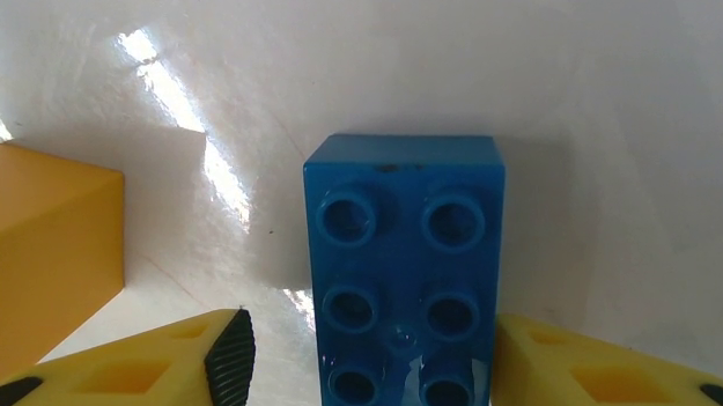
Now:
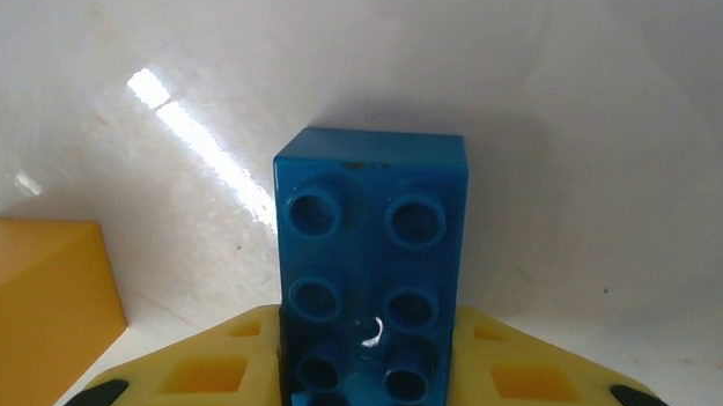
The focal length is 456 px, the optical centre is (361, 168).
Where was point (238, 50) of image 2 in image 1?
[331, 31]
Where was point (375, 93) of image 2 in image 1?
[460, 108]
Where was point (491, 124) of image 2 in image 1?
[567, 166]
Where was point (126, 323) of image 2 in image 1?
[124, 283]
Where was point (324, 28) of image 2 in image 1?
[428, 31]
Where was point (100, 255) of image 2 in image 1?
[116, 207]
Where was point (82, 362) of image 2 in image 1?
[76, 317]
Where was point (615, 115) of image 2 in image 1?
[691, 184]
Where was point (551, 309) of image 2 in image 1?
hidden
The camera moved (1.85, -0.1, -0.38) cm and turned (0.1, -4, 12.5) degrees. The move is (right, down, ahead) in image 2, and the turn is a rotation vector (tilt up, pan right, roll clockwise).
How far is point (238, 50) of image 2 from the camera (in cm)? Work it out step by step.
Match in image 1: (331, 31)
Lens distortion: small
Without the rotation = (331, 31) rotated by (-0.1, 4, -12.5) degrees = (334, 39)
Disparity in x = 334 - 238 = 96 px
Pixels from centre = 334 - 361 = -27 px
Depth = (focal length × move right - pixels from centre × move ahead) / disparity = (456 × 1.85 - (-27) × (-0.38)) / 96 = (843.6 - 10.26) / 96 = 833.34 / 96 = 8.7 cm
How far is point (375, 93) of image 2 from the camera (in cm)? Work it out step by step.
Match in image 1: (460, 108)
Lens distortion: small
Without the rotation = (460, 108) rotated by (-0.1, 4, -12.5) degrees = (478, 84)
Disparity in x = 478 - 375 = 103 px
Pixels from centre = 478 - 361 = 117 px
Depth = (focal length × move right - pixels from centre × move ahead) / disparity = (456 × 1.85 - 117 × (-0.38)) / 103 = (843.6 - (-44.46)) / 103 = 888.06 / 103 = 8.6 cm
